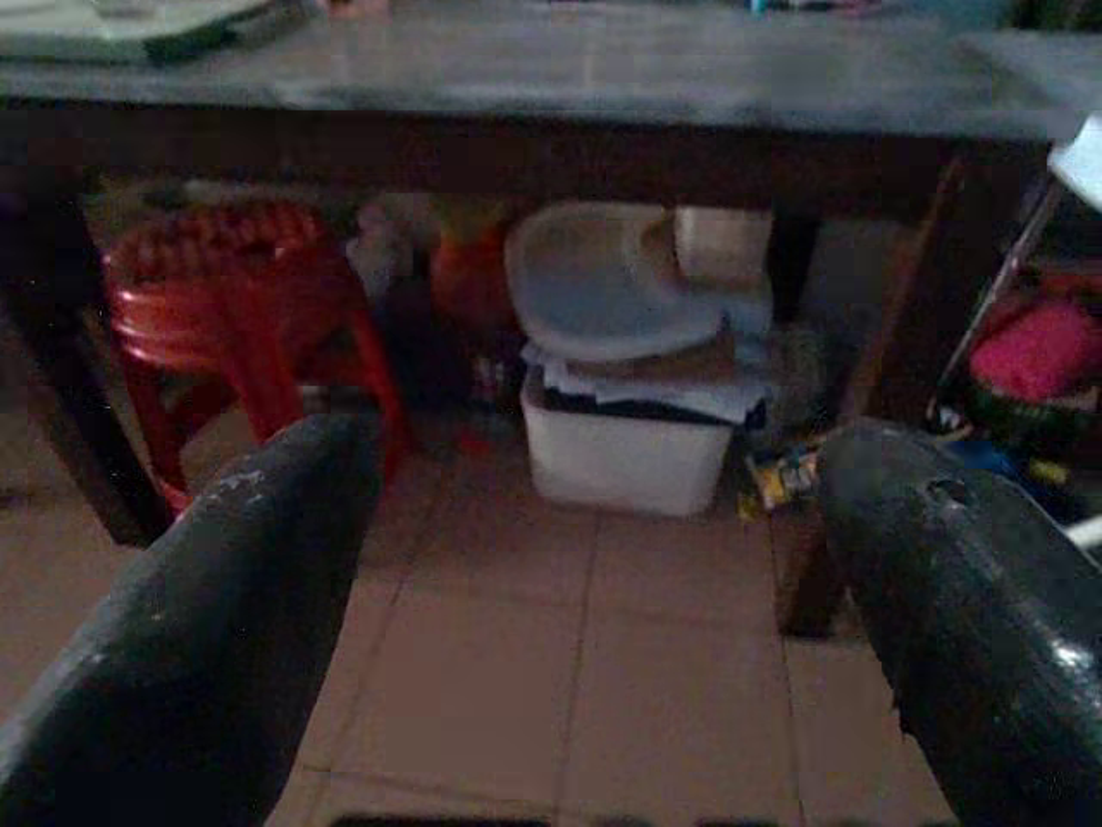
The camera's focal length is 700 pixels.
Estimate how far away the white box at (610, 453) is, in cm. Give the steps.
True size ≈ 29.7 cm
Edge pixels: (527, 429), (715, 485)
Apparent size = √((715 - 527)² + (485 - 429)²) = 196 px
Distance from the camera = focal length · true size / apparent size = 700 · 29.7 / 196 = 106.1 cm
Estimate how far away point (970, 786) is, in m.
0.068
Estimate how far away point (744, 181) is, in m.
0.562
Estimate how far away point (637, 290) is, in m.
1.051
